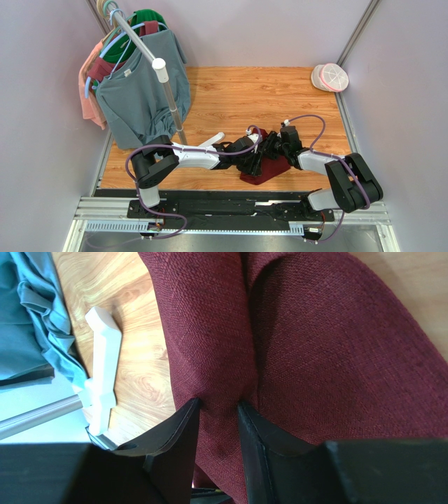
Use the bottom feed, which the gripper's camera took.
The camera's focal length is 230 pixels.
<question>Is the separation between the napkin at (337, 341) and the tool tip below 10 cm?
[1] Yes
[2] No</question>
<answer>1</answer>
